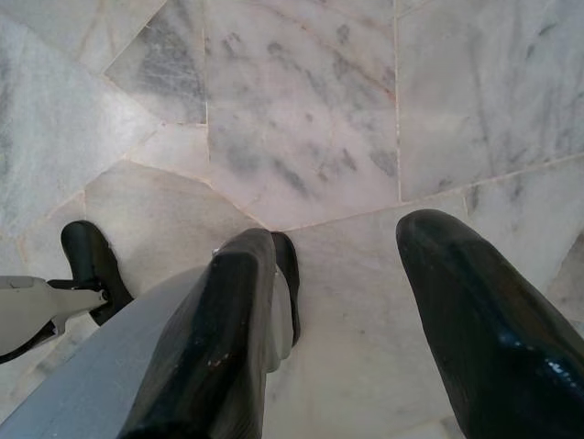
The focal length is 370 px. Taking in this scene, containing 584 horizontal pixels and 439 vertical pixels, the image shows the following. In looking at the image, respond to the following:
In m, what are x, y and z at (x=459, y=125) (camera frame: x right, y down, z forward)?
(0.282, -0.158, 0.612)

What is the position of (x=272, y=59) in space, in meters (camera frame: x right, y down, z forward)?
(-0.033, -0.266, 0.605)

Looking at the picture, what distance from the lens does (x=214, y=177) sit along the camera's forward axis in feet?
2.049

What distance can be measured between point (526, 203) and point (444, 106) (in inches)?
8.54

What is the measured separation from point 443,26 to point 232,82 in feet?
1.185

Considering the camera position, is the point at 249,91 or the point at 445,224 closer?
the point at 445,224

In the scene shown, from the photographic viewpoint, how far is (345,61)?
1.980ft

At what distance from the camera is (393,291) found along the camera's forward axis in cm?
63.6

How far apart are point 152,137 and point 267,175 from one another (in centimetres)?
20.6

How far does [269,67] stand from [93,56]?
29.9 cm

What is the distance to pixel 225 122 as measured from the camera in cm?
61.6

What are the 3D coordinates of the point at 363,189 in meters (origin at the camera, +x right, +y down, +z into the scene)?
(0.120, -0.050, 0.621)

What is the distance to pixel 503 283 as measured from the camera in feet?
0.204

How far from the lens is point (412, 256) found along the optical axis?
90 millimetres

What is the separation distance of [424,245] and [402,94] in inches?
23.14

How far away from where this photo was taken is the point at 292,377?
65.6 centimetres

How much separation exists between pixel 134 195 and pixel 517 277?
25.54 inches

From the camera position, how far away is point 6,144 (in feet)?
2.061

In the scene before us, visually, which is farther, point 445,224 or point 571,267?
point 571,267

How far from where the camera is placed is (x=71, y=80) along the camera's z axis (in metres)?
0.617
